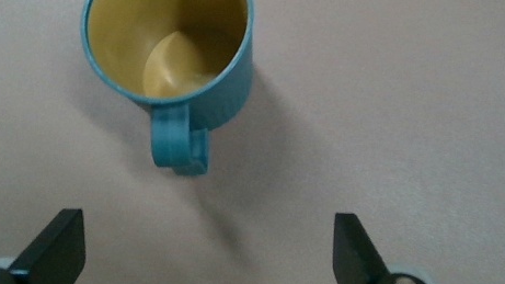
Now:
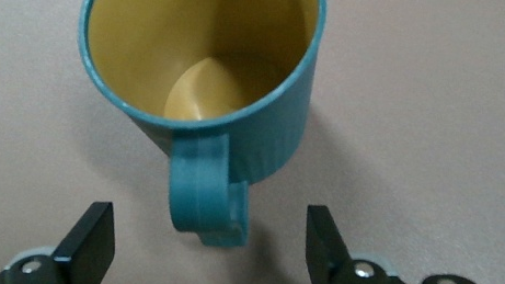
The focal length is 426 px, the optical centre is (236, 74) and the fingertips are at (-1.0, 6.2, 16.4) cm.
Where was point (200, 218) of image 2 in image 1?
[171, 161]
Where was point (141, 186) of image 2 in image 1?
[129, 133]
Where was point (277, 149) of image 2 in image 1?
[228, 107]
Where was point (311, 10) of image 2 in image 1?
[245, 5]
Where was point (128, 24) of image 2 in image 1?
[114, 19]
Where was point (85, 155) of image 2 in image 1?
[82, 110]
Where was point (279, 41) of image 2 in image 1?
[228, 16]
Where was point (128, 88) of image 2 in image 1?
[118, 71]
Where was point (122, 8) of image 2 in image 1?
[109, 9]
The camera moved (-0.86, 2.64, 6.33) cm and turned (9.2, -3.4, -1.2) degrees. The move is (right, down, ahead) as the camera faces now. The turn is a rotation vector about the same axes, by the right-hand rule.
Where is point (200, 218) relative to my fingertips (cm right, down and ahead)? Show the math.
Match in image 1: (171, 161)
Lens distortion: small, but the shift is too small to rely on once the turn is undone
Depth ≈ 12.5 cm
Right of the camera = (x - centre x) × depth / focal length = (200 - 236) × 12.5 / 426 = -1.1 cm
Down from the camera = (y - centre y) × depth / focal length = (218 - 74) × 12.5 / 426 = 4.2 cm
From the fingertips = (right, down, depth) - fingertips = (-1.1, 4.2, 12.5) - (-1.0, 6.2, 16.4) = (-0.1, -2.0, -3.9) cm
Is that point where the fingertips would close? no
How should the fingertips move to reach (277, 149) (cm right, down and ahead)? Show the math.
Match in image 1: (228, 107)
Lens distortion: small
With the camera's turn undone = (228, 107) rotated by (-9.2, 3.4, 1.2) degrees = (252, 177)
Disparity in y = 177 - 149 = 28 px
Pixels from centre = 177 - 74 = 103 px
Depth = (focal length × move down - pixels from centre × move ahead) / disparity = (426 × 2.64 - 103 × 6.33) / 28 = (1124.64 - 651.99) / 28 = 472.65 / 28 = 16.9 cm
Right of the camera = (x - centre x) × depth / focal length = (277 - 236) × 16.9 / 426 = 1.6 cm
Down from the camera = (y - centre y) × depth / focal length = (149 - 74) × 16.9 / 426 = 3.0 cm
From the fingertips = (right, down, depth) - fingertips = (1.6, 3.0, 16.9) - (-1.0, 6.2, 16.4) = (2.6, -3.2, 0.5) cm
Is that point where the fingertips would close? no
